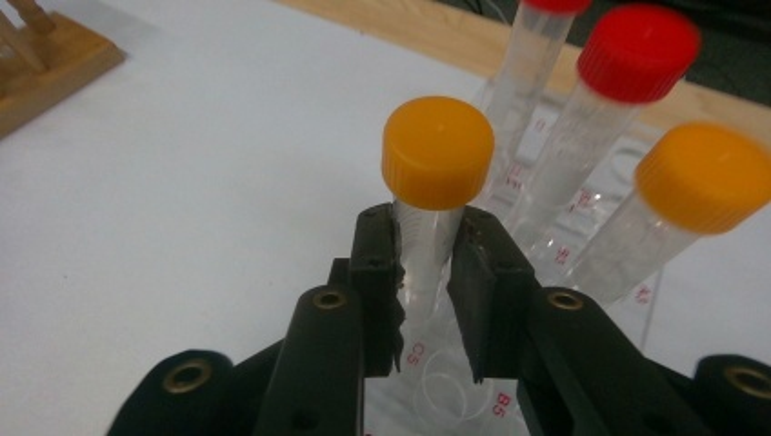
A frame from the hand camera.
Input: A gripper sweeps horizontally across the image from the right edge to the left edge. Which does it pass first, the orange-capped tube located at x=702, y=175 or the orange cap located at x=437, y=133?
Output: the orange-capped tube
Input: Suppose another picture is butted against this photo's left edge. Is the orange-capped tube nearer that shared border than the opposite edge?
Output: no
